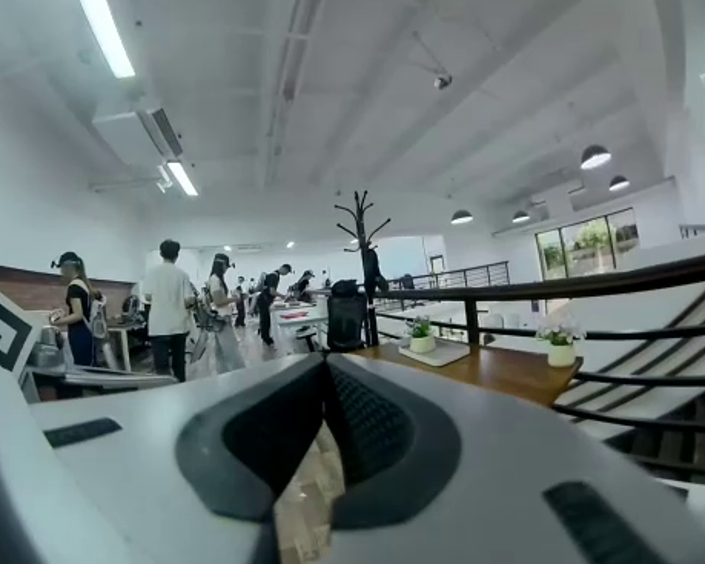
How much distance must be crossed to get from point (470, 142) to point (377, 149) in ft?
6.12

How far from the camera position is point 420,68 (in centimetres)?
216.6

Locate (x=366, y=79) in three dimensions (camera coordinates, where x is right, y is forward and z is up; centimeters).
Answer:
(24.4, 228.3, 253.9)

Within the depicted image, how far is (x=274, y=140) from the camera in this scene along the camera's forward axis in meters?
2.94

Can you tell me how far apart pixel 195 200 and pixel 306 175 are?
249.9 cm

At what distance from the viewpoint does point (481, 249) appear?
591.7 centimetres

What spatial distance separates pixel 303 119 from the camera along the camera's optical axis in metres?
2.81

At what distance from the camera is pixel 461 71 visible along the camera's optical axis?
222.4 cm

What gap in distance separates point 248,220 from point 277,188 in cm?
96.3

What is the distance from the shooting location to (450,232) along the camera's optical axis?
18.751ft

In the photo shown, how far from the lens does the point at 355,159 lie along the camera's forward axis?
415.4 centimetres

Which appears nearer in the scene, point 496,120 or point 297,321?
point 297,321

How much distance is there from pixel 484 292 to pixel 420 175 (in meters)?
4.57

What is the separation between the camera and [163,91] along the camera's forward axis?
5.147ft

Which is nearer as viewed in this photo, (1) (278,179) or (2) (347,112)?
(2) (347,112)

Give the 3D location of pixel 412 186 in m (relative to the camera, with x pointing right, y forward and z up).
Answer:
(1.473, 5.204, 2.232)

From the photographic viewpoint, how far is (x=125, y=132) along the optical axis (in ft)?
4.61

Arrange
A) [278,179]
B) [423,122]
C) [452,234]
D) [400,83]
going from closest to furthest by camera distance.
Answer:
[400,83] < [423,122] < [278,179] < [452,234]

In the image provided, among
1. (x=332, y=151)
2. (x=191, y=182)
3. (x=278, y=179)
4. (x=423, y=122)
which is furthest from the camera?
(x=278, y=179)

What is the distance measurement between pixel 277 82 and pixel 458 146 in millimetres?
3616

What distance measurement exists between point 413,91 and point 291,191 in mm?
3176

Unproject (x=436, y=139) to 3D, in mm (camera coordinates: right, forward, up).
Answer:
(1629, 3705, 2566)

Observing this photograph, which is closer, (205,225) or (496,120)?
(496,120)
